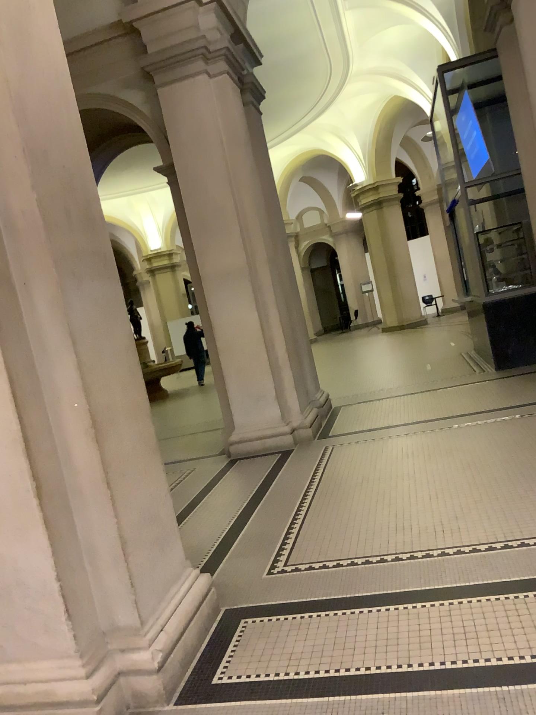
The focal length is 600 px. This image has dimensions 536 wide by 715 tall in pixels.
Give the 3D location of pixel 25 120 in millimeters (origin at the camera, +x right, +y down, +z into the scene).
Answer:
(-975, -926, 2402)

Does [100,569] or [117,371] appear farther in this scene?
[117,371]

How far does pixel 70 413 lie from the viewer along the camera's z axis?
7.74 feet

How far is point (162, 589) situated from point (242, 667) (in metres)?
0.46

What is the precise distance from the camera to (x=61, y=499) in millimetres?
2346

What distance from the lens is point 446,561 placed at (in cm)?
296

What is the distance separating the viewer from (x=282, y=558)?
342 centimetres

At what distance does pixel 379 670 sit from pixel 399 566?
827mm

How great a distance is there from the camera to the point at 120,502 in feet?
8.12

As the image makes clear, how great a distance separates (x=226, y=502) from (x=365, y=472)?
1.13 m

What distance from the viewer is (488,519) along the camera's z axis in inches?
131

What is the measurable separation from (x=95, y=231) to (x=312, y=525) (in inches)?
90.7

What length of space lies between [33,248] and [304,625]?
78.0 inches

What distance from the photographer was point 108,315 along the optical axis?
8.91ft

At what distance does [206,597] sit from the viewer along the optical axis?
2934 mm

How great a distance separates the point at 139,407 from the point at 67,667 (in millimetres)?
1089

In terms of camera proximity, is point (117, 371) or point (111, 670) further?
point (117, 371)

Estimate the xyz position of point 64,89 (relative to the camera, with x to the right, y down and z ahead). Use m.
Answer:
(-0.91, -1.17, 2.67)

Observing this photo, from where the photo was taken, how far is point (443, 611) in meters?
2.53

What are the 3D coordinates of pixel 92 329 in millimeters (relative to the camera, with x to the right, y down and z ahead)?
(-742, -86, 2531)
